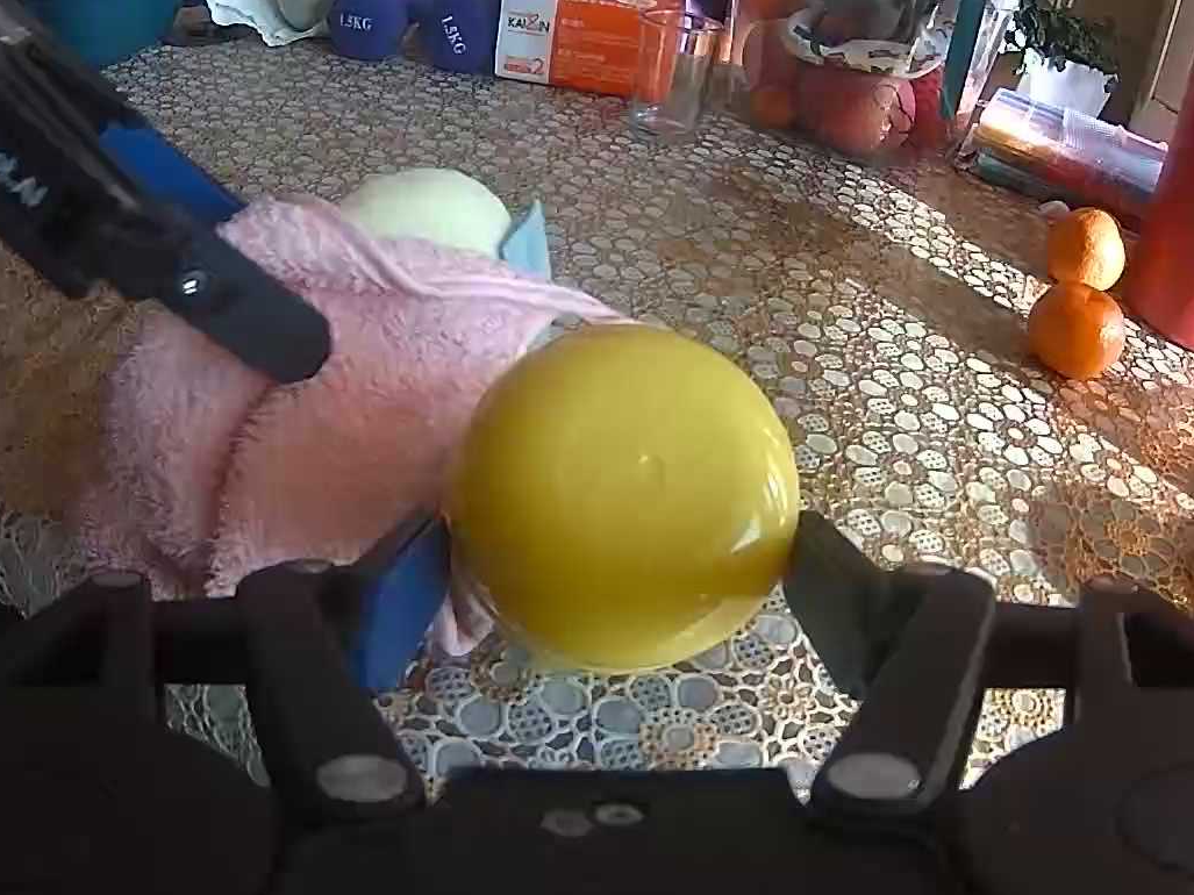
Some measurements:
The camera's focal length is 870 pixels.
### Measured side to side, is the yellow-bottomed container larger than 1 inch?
yes

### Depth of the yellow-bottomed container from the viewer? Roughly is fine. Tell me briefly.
About 5 inches from the camera.

